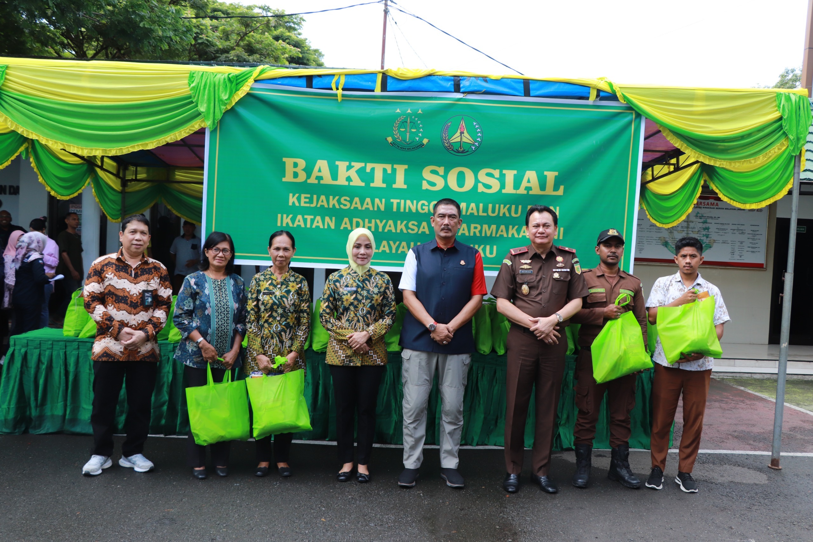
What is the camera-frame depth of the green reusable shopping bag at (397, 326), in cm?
407.8
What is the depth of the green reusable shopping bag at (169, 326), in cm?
420.7
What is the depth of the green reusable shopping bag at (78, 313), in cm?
415.6
